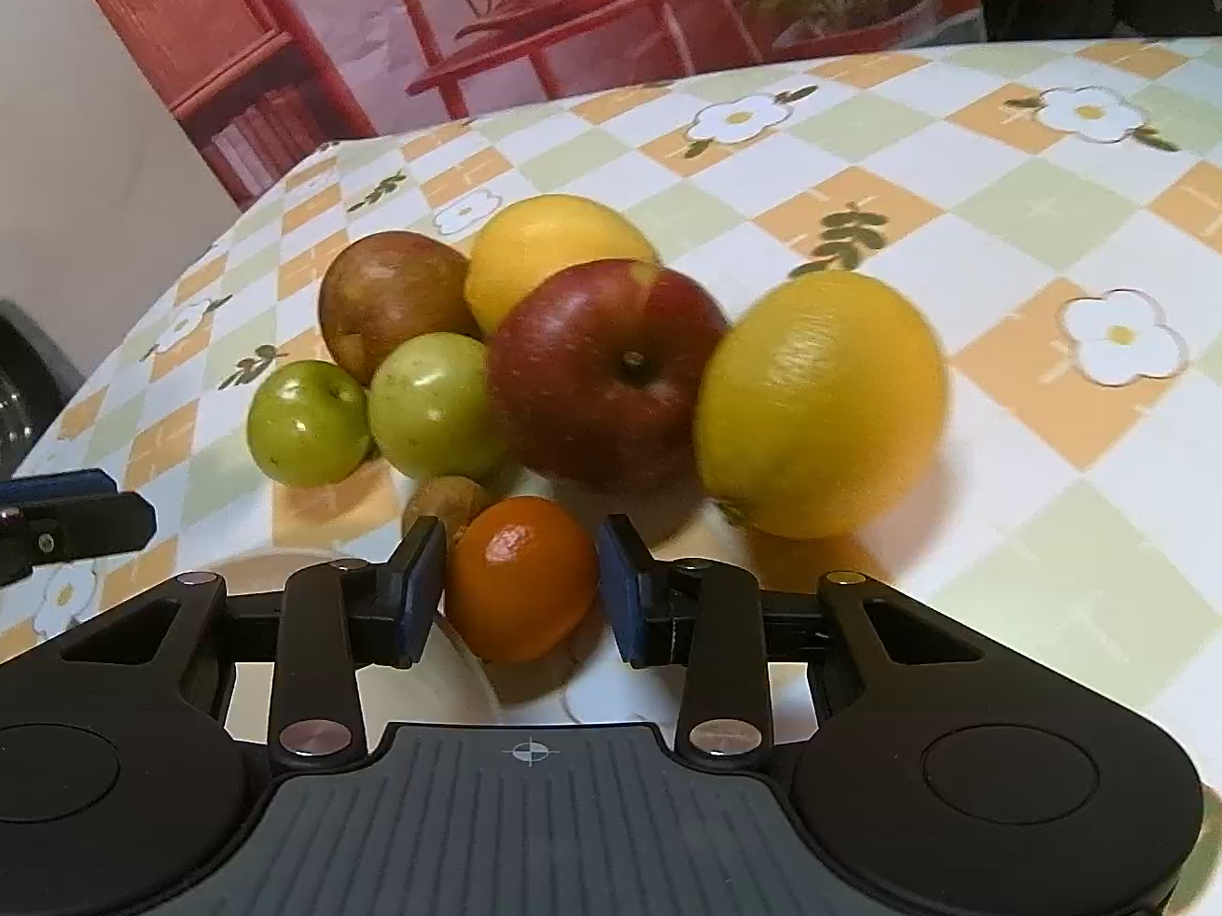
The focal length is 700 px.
More than 0.01 m wide: is that true of the small orange? Yes.
Need to know the nearer one: the small orange or the table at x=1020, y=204. The small orange is closer.
